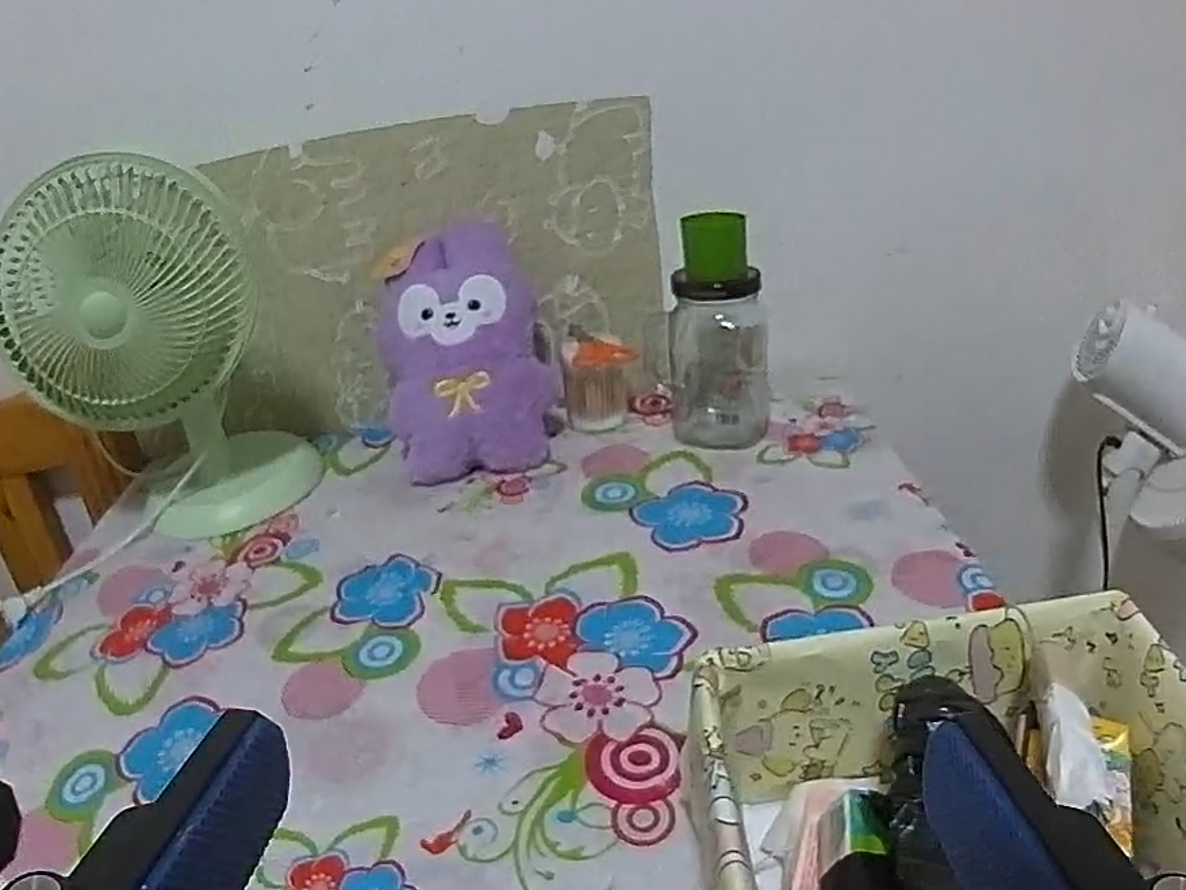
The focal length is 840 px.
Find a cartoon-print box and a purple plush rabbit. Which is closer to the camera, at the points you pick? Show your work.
Cartoon-print box: pixel (779, 713), depth ≈ 32.7 cm
Purple plush rabbit: pixel (456, 329), depth ≈ 67.0 cm
Compare the depths: 32.7 < 67.0
Closer to the camera: cartoon-print box
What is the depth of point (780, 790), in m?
0.35
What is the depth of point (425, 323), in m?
0.68
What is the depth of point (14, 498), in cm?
77.5
